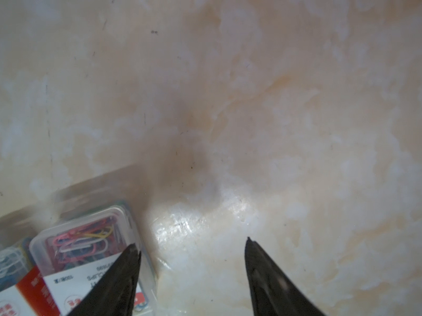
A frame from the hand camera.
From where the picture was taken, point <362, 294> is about 6.5 inches away.
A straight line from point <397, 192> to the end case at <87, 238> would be 8.6 inches long.
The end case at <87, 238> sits 3.7 inches from the camera.
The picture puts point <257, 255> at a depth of 3.3 inches.
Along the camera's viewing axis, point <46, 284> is 3.9 inches out.
